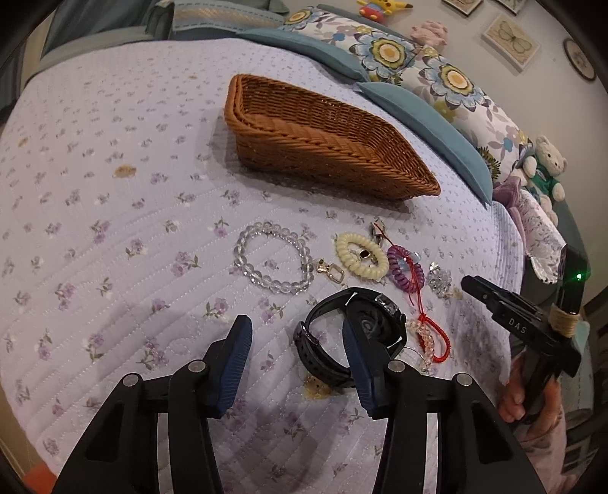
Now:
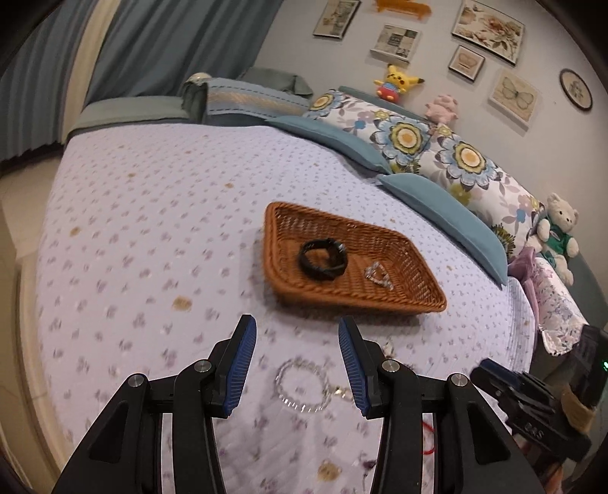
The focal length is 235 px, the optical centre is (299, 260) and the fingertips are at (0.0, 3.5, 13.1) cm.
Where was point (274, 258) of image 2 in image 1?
[238, 109]
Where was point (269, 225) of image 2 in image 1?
[235, 87]
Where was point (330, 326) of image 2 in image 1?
[307, 195]
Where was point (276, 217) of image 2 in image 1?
[243, 86]
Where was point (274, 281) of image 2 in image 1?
[237, 126]
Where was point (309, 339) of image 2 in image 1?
[281, 204]
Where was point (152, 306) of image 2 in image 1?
[90, 180]
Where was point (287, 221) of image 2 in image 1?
[255, 95]
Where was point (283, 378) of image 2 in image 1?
[247, 247]
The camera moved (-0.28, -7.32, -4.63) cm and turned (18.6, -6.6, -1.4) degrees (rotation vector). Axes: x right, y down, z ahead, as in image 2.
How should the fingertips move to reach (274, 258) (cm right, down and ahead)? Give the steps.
Same point in image 1: (238, 109)
Lens distortion: too large to triangulate
Estimated depth ~ 26.3 cm
Right of the camera = (x - centre x) * depth / focal length = (274 - 299) * 26.3 / 235 = -2.8 cm
Down from the camera = (y - centre y) * depth / focal length = (258 - 260) * 26.3 / 235 = -0.2 cm
From the fingertips = (right, down, depth) - fingertips = (-2.8, -0.2, 26.3) - (0.0, 3.5, 13.1) = (-2.8, -3.7, 13.2) cm
Between the fingers? no
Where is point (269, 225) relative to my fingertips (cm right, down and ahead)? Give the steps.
Same point in image 1: (235, 87)
Lens distortion: too large to triangulate
Estimated depth ~ 31.5 cm
Right of the camera = (x - centre x) * depth / focal length = (269 - 299) * 31.5 / 235 = -4.0 cm
Down from the camera = (y - centre y) * depth / focal length = (225 - 260) * 31.5 / 235 = -4.7 cm
From the fingertips = (right, down, depth) - fingertips = (-4.0, -4.7, 31.5) - (0.0, 3.5, 13.1) = (-4.0, -8.2, 18.4) cm
Between the fingers? no
